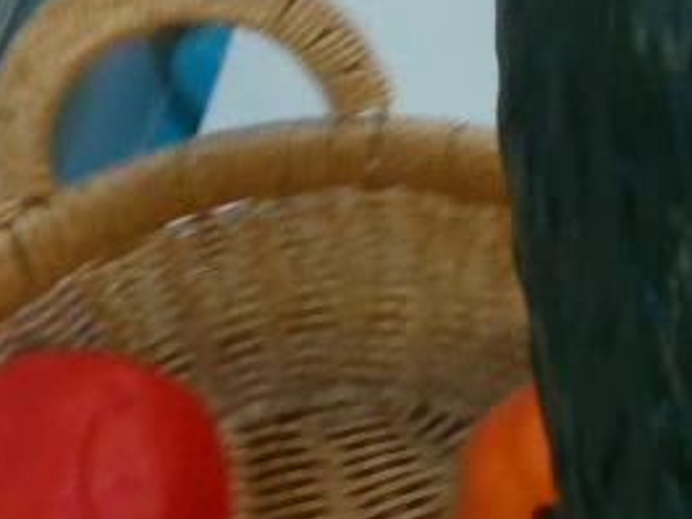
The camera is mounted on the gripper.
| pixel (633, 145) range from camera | 14.2 cm |
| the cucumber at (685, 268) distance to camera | 14.2 cm |
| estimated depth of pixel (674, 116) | 14.1 cm |
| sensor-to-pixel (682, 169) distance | 14.1 cm |
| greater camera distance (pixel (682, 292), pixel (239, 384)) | pixel (239, 384) |
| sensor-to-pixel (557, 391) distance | 15.2 cm |
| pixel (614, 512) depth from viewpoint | 14.7 cm |
